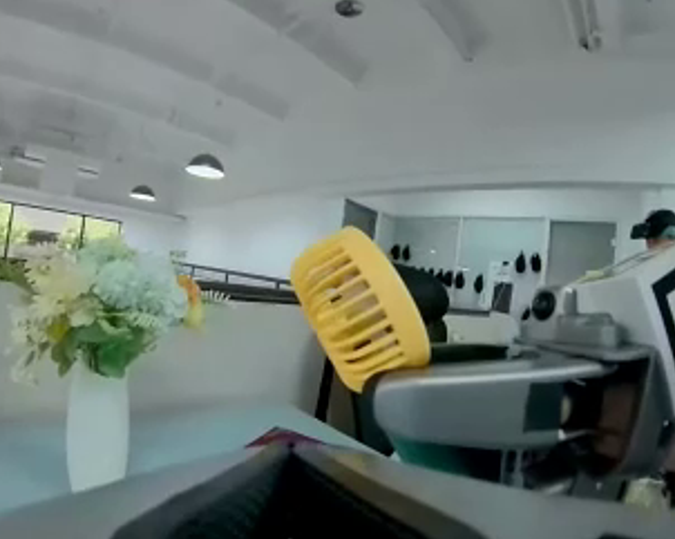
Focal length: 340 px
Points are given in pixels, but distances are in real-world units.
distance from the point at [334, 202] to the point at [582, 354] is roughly 4.53 m
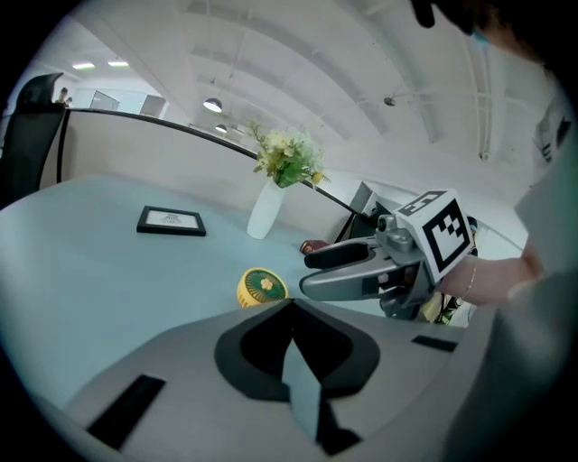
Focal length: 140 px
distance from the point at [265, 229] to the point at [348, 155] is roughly 4.76 m
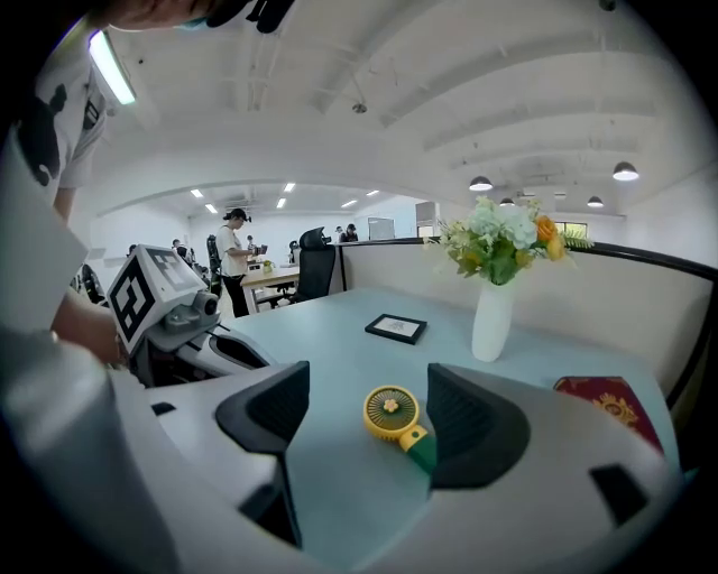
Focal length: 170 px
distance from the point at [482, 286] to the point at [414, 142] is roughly 5.02 m
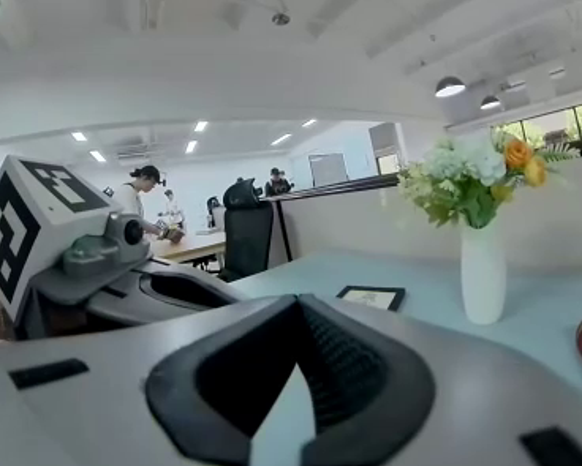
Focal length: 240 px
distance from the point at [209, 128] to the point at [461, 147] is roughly 5.24 m
